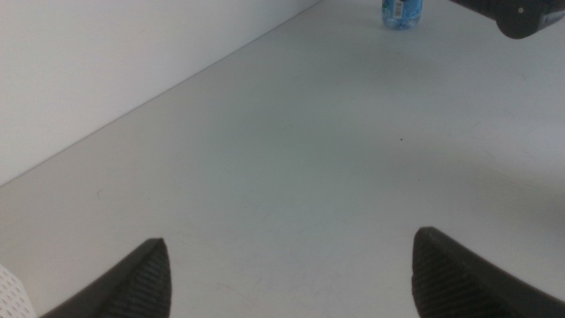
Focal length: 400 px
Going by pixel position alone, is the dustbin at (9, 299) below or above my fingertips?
below
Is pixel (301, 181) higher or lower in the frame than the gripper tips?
higher
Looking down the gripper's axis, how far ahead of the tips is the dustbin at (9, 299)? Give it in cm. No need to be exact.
approx. 24 centimetres
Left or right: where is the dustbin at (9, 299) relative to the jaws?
left
